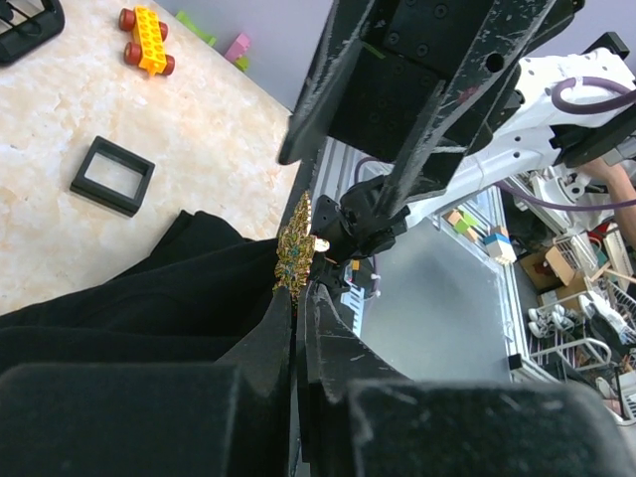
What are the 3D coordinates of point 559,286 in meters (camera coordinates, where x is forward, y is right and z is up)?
(3.222, 1.788, -0.357)

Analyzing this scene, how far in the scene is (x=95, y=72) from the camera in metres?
0.52

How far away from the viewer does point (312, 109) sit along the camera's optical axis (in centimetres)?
16.5

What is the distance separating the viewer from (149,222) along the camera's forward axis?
1.567 feet

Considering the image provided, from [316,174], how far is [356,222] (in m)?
0.20

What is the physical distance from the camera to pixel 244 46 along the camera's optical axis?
0.74 meters

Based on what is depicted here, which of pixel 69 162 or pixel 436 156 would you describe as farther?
pixel 69 162

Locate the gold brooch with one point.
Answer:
[295, 249]

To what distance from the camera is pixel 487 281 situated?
3.147ft

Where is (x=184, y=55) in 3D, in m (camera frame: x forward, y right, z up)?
(0.649, -0.205, 0.281)

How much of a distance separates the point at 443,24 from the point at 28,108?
44.2 centimetres

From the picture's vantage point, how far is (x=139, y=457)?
0.03 m

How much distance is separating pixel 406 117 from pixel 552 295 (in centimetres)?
343.1

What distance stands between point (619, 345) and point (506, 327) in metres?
2.32

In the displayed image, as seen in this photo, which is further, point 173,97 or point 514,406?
point 173,97

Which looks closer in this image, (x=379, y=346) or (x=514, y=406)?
(x=514, y=406)

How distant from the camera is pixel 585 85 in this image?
0.40m

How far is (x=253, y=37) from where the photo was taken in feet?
2.48
